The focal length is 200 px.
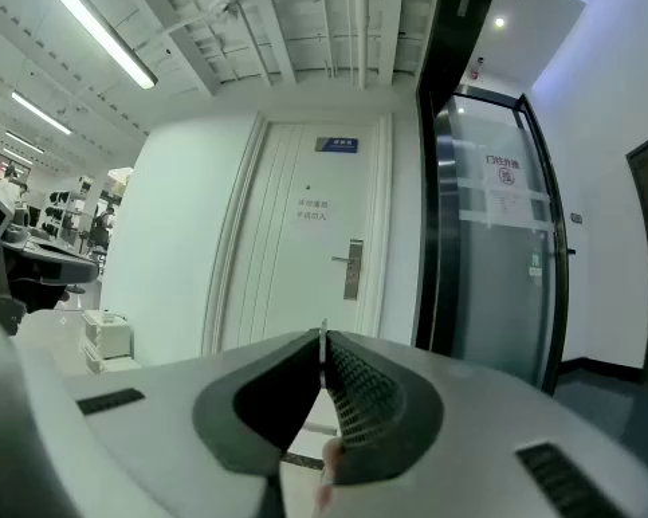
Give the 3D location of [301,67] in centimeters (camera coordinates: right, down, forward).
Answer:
(-22.7, -183.7, 146.5)

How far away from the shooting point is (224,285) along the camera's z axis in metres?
1.19

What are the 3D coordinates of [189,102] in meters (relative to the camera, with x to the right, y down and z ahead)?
(-1.468, -1.649, 1.576)

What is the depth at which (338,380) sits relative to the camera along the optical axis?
0.10 m

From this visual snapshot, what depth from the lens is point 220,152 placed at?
1.37m

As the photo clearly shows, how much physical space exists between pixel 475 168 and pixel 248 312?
1620 mm

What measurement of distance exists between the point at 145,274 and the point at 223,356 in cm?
176.1

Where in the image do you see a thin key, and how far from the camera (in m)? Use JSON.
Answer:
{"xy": [324, 334], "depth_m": 0.107}

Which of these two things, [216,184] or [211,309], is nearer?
[211,309]

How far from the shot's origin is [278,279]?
1.19 meters

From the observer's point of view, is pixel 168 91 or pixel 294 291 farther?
pixel 168 91

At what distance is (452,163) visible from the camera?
1.00 meters

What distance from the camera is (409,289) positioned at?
1089 mm

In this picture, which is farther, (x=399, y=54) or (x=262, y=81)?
(x=262, y=81)

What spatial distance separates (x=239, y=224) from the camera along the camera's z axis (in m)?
1.27

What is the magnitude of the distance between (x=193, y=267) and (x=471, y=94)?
242.4 cm

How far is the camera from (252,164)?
1.33 metres

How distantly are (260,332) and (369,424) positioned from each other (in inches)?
46.99
